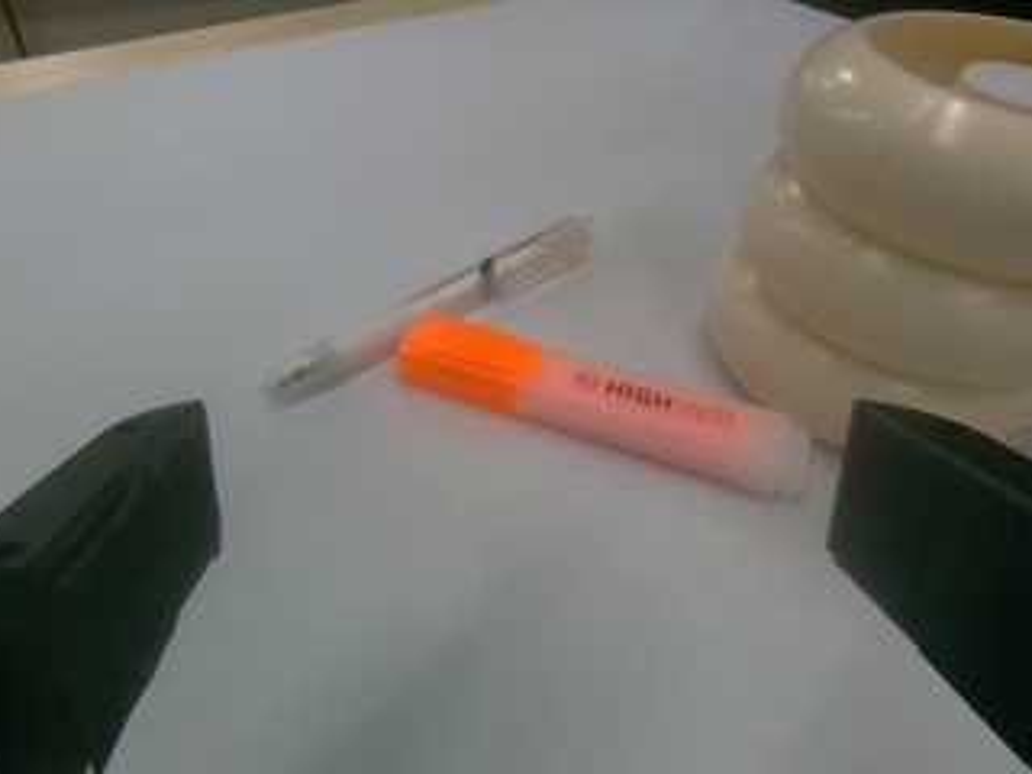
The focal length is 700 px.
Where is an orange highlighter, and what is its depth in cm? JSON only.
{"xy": [720, 436], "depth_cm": 19.2}
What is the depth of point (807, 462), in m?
0.196
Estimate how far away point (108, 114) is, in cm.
32.9
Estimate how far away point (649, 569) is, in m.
0.179
